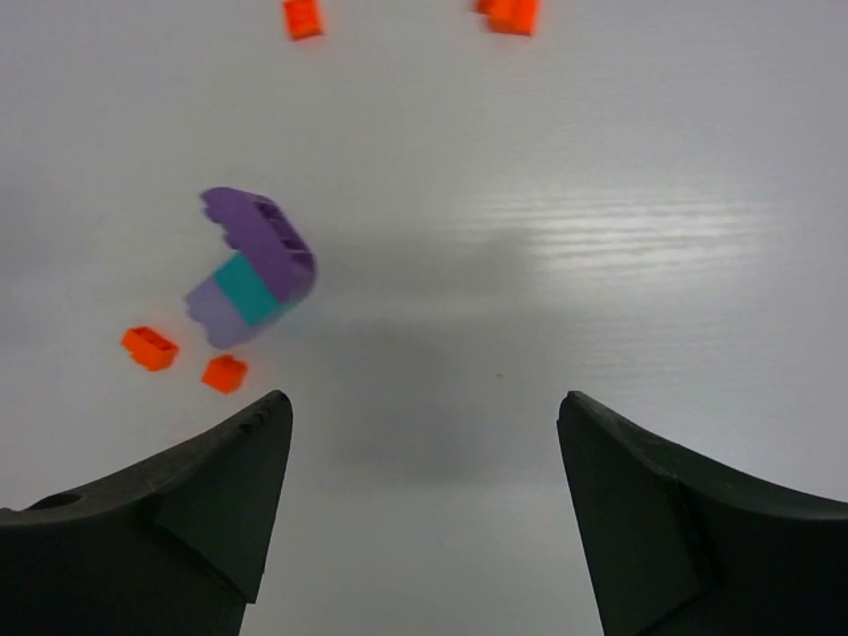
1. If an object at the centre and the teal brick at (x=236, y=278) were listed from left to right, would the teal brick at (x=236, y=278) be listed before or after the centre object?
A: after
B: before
B
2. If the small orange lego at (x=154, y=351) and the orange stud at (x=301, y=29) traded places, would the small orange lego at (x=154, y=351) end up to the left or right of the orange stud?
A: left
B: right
B
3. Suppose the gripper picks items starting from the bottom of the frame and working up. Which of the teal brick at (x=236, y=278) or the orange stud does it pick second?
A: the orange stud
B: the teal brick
A
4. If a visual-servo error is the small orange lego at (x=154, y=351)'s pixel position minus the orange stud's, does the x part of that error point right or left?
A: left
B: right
A
